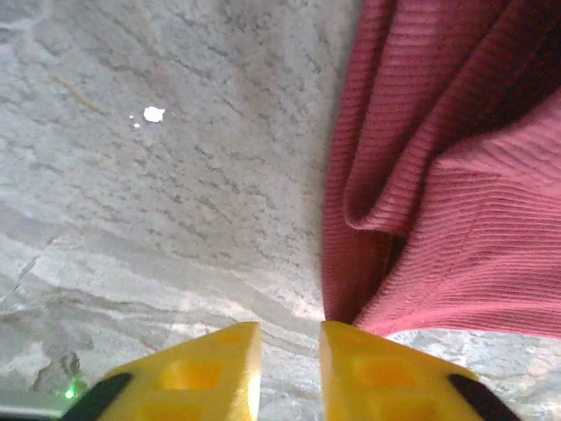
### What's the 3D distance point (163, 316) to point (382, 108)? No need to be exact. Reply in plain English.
0.10 meters or so.

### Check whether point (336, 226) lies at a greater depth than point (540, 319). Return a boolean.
false

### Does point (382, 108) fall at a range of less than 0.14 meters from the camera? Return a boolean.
true

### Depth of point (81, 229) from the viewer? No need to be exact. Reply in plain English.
0.09 meters.

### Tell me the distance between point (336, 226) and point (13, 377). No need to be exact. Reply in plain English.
~0.16 meters

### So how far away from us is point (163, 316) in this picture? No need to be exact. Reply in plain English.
The camera is 0.12 meters from point (163, 316).

